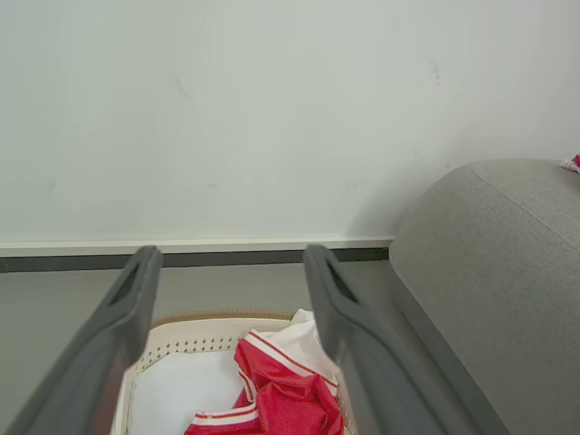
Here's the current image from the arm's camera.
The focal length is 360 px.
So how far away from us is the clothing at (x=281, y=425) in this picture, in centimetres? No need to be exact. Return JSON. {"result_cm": 41}
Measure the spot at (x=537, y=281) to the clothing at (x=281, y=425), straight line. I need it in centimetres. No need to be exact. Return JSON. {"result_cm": 36}
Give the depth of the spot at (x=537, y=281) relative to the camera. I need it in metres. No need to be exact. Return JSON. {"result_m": 0.50}
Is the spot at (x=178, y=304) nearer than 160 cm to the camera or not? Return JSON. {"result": true}
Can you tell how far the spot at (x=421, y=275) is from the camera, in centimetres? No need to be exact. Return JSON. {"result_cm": 67}
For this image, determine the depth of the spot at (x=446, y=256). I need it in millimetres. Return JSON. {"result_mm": 619}
